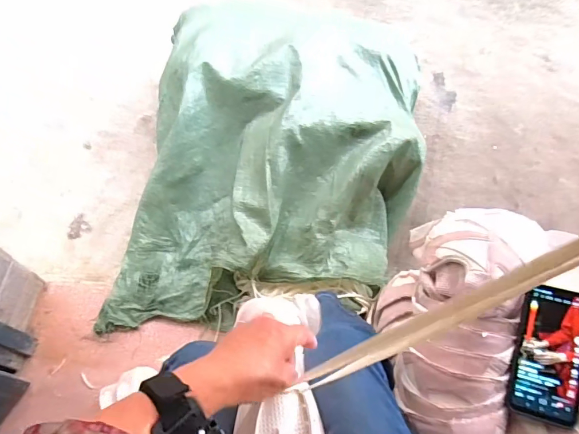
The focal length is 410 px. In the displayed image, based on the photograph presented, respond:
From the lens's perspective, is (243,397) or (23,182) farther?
(23,182)

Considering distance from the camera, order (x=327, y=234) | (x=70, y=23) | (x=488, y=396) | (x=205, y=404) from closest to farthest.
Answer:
(x=205, y=404)
(x=488, y=396)
(x=327, y=234)
(x=70, y=23)

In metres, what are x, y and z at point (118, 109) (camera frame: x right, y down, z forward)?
(-0.582, -0.365, 1.413)

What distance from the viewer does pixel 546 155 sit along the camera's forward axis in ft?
4.09

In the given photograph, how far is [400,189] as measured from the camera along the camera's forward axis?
38.24 inches

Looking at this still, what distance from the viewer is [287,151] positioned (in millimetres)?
925

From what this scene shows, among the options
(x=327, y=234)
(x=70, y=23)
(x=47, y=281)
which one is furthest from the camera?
(x=70, y=23)

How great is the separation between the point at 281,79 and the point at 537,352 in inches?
31.05

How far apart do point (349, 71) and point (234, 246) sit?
512 millimetres

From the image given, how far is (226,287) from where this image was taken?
0.95 m

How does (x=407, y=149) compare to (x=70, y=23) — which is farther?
(x=70, y=23)

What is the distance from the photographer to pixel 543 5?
5.956ft

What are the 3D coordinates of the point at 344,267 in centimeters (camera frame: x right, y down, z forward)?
(12.0, 11.1, 88.3)

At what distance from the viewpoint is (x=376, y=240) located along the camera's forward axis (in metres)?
0.96

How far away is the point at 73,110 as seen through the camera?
142.3cm

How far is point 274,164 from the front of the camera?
0.92 m

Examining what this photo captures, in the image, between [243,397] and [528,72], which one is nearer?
[243,397]

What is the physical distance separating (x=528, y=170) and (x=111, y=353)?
1.25m

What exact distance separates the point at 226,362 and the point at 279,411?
12.6 cm

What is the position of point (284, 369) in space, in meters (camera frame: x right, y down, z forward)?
(-0.004, 0.135, 0.355)

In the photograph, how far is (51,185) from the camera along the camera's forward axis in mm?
1228

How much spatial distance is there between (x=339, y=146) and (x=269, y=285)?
0.36 metres

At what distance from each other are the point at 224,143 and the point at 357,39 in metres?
0.46
